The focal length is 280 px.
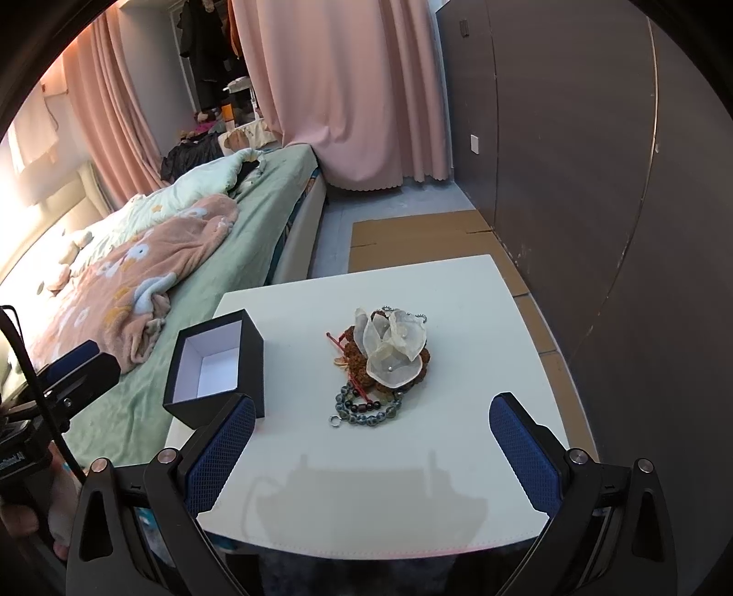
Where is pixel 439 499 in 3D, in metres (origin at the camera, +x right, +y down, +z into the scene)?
(0.058, 0.154, 0.197)

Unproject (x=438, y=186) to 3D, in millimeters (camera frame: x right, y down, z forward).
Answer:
(431, -831, 1644)

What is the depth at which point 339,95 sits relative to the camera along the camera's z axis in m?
1.173

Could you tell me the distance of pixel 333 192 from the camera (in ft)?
5.505

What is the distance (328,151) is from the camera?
1373 millimetres

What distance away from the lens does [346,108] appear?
124.1 cm

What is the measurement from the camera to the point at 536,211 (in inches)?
29.95

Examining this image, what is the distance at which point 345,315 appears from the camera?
364 millimetres

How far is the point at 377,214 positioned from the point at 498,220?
0.655 meters

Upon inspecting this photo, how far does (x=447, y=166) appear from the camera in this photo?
1533 millimetres

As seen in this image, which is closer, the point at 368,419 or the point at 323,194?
the point at 368,419

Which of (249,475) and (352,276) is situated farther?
(352,276)

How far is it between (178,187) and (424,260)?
1038 millimetres

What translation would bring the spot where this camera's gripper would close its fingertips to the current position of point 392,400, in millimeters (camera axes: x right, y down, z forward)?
(20, 44, 133)

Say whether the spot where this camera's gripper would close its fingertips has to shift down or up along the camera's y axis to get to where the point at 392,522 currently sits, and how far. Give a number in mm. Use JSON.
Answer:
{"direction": "down", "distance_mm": 135}

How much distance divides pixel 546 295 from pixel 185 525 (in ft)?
3.226

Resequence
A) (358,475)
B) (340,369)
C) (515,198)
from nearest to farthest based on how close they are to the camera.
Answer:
1. (358,475)
2. (340,369)
3. (515,198)

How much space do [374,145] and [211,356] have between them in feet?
4.737

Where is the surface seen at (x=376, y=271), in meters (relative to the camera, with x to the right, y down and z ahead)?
(0.009, -0.066, 0.415)

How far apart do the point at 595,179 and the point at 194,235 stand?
39.16 inches

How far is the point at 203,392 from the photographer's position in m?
0.306

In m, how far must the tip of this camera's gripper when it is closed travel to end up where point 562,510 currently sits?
0.097

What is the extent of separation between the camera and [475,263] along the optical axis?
386 millimetres

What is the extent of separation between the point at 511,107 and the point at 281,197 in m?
0.858

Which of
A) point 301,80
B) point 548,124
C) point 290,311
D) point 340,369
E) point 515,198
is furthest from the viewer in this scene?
point 301,80

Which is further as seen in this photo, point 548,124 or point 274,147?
point 274,147

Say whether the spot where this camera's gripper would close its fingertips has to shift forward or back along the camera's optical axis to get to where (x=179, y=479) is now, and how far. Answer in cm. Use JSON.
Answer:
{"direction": "back", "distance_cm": 7.3}
